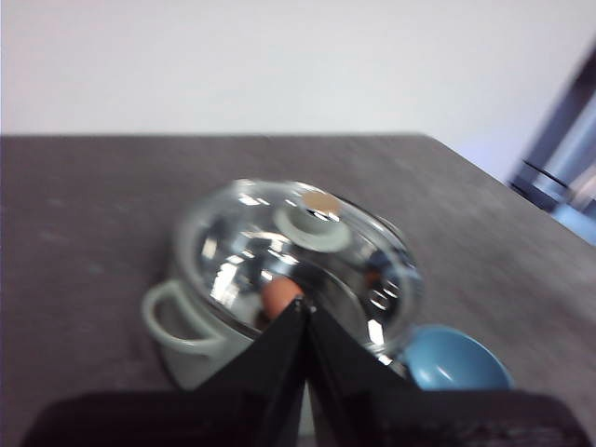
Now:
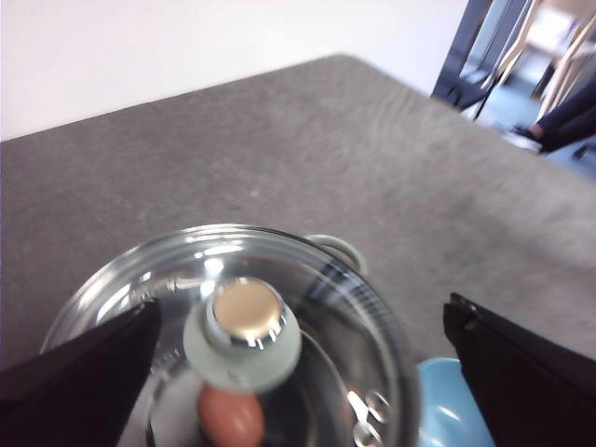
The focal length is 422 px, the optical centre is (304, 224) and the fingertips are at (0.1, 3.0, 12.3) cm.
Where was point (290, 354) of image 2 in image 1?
[336, 240]
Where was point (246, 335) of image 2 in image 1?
[316, 212]
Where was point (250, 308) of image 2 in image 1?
[322, 203]
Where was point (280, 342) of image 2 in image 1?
[334, 232]
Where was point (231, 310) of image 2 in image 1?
[312, 201]
